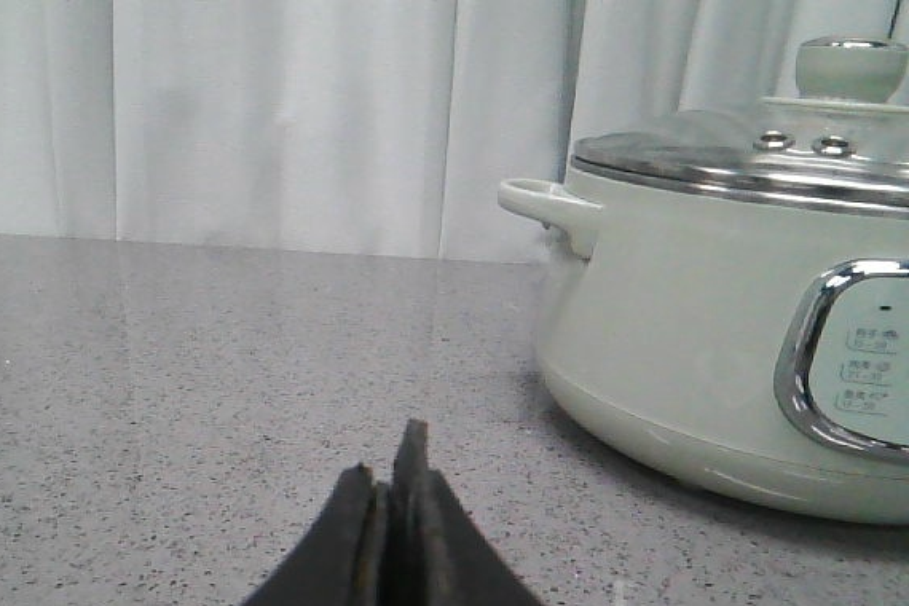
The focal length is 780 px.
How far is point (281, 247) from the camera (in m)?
0.780
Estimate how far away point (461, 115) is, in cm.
73.3
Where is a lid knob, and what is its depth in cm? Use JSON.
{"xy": [836, 67], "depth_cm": 34.9}
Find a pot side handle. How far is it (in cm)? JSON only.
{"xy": [543, 200], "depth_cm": 34.7}
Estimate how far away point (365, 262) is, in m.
0.757
